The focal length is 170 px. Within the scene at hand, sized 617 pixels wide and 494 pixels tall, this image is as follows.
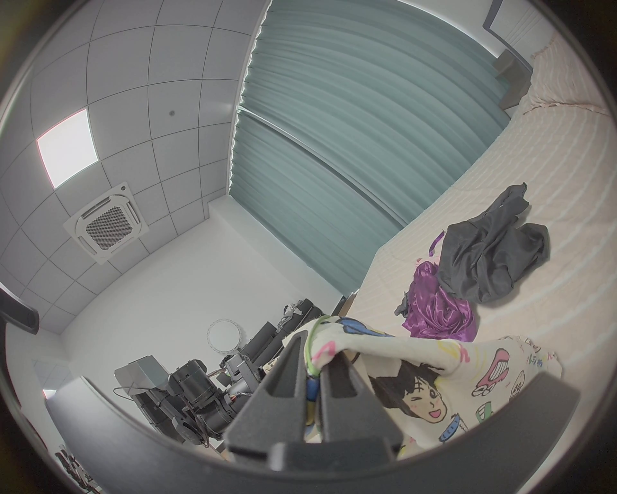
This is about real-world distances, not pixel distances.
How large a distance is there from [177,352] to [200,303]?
30.66 inches

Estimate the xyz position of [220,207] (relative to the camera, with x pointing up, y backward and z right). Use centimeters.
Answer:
(72.5, -274.6, -160.9)

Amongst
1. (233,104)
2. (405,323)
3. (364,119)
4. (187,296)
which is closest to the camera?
(405,323)

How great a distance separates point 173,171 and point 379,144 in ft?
8.010

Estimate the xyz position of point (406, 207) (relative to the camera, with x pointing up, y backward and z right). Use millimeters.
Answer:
(378, -1407, 921)

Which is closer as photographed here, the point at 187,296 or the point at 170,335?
the point at 170,335

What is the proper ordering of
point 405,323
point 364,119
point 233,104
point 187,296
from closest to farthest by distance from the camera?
point 405,323
point 364,119
point 233,104
point 187,296

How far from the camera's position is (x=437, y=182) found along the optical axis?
3.700 feet

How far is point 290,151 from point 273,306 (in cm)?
220.4

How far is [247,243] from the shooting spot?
2.572 metres

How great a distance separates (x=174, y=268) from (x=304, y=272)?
6.999 ft

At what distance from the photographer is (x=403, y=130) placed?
1.067 meters

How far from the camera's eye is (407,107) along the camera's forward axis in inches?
37.08

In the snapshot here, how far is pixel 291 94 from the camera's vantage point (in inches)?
52.65

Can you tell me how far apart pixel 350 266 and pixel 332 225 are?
63.8 centimetres

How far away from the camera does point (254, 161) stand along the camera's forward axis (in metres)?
2.147

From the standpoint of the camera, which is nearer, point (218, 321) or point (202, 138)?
point (202, 138)

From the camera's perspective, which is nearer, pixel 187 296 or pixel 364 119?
pixel 364 119

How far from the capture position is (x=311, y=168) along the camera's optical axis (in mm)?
1748

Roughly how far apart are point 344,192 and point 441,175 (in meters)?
0.945

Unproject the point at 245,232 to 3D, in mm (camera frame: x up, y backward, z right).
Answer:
(244, -2659, -1056)

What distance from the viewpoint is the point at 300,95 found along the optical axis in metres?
1.305

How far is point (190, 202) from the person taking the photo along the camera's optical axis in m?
2.291
